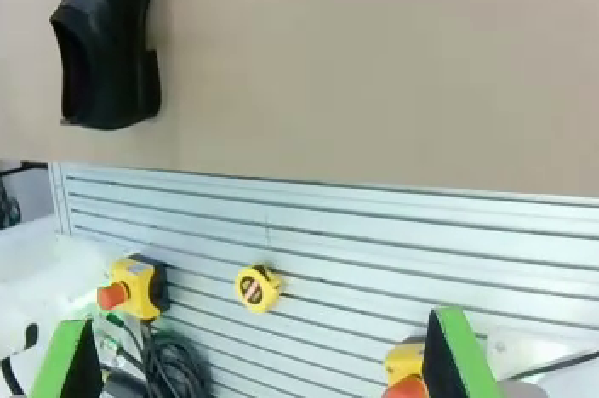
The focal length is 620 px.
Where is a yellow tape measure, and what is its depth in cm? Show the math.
Pixel: (257, 284)
Opposite edges: (239, 272), (274, 302)
Size in pixels = sqrt((274 - 239)**2 + (302 - 272)**2) = 46 px
Actual size ~ 6.1 cm
Distance from the camera = focal length * actual size / size in pixels = 620 * 6.1 / 46 = 82.2 cm
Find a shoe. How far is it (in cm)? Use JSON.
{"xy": [109, 67], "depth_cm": 57.0}
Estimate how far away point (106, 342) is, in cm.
98.7
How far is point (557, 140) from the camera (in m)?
0.382
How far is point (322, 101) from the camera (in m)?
0.504
